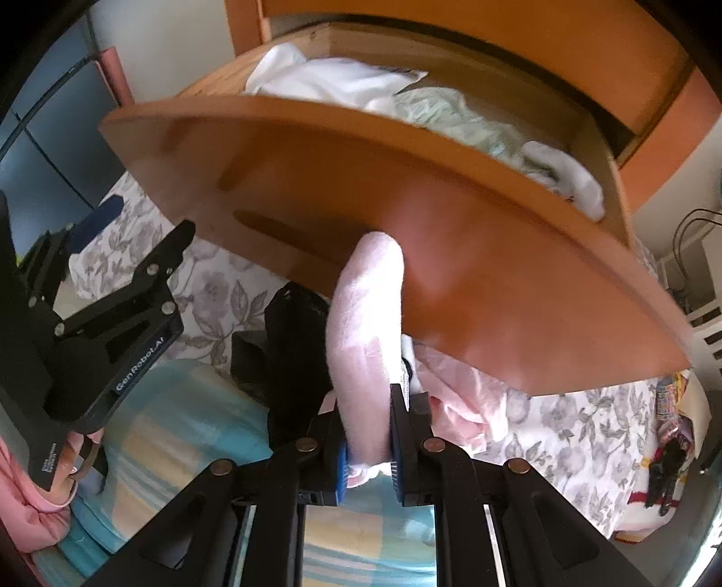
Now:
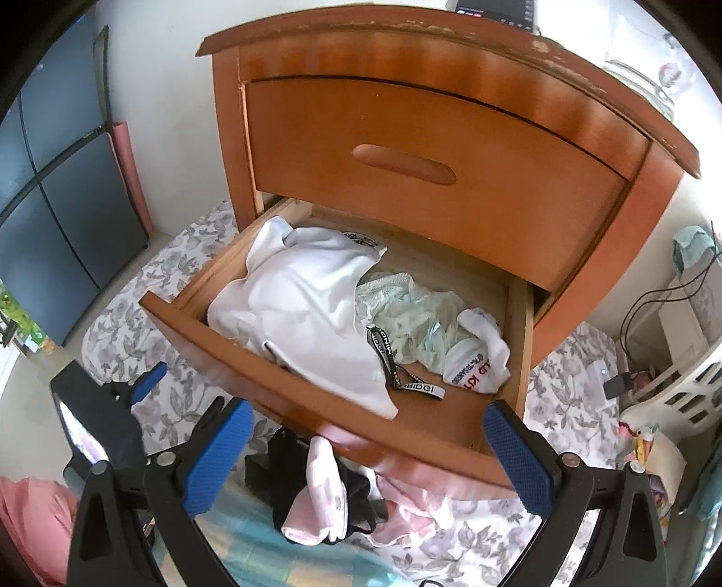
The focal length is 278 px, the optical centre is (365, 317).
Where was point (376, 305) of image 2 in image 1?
[420, 114]
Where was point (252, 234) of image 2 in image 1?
[255, 55]
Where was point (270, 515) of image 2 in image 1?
[263, 419]
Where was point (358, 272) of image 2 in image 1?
[393, 87]
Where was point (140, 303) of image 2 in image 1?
[100, 122]
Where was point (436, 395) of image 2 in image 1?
hidden
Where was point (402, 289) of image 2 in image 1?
[451, 106]
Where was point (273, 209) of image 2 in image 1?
[283, 37]
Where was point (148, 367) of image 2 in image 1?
[133, 256]
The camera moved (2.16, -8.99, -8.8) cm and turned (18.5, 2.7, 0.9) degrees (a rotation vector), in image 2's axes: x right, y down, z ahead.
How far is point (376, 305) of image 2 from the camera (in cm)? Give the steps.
Match in image 1: (420, 114)
Lens distortion: too large to triangulate
Depth by eye ~ 31.8 cm
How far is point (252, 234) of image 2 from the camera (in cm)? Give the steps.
Match in image 1: (255, 55)
Lens distortion: too large to triangulate
Depth by eye ~ 32.3 cm
